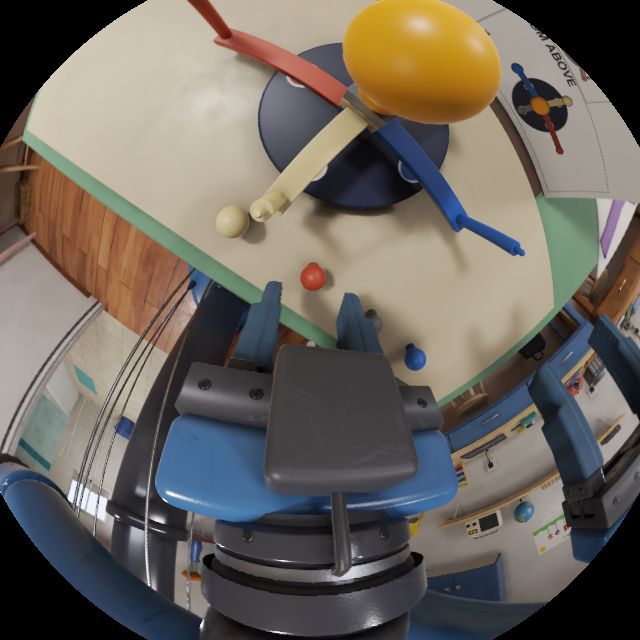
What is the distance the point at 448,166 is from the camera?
13.4 centimetres

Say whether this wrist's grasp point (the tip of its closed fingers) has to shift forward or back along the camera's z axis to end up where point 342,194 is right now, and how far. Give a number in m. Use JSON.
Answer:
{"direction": "back", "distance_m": 0.018}

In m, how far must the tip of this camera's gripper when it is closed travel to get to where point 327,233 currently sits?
0.07

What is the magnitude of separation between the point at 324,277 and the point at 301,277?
0.02m

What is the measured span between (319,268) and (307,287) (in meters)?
0.02

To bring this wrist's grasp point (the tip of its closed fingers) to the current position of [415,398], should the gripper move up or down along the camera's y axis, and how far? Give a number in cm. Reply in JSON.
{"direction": "down", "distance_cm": 4.2}

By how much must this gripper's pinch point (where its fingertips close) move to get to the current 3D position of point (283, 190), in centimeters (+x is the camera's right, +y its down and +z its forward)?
(-1.4, -6.0, -5.2)

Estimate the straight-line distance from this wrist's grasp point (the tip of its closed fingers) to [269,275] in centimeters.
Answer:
6.4

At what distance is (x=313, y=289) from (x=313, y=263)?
28 millimetres

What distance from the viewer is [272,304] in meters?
0.12

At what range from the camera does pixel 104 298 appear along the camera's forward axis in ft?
3.49

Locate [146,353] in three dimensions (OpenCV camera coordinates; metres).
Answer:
(-1.442, 0.278, 1.408)

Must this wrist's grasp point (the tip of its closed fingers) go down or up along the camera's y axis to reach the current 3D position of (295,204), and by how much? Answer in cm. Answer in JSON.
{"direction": "up", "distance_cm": 8.1}

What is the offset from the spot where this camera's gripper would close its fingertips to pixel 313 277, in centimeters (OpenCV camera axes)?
(0.2, -2.1, 1.2)

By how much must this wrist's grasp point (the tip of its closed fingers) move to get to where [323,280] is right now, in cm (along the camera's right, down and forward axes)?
(1.0, -2.0, 1.7)

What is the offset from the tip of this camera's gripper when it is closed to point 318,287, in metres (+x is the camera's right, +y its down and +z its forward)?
(0.006, -0.014, 0.018)

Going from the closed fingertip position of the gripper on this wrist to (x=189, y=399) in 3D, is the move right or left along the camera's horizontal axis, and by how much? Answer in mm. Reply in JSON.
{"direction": "left", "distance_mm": 34}

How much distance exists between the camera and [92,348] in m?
1.39

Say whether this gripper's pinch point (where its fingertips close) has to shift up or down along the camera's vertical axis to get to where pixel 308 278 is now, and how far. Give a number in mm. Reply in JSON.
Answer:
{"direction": "up", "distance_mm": 21}

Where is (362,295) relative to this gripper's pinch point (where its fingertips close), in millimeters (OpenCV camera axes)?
(49, -12, 57)
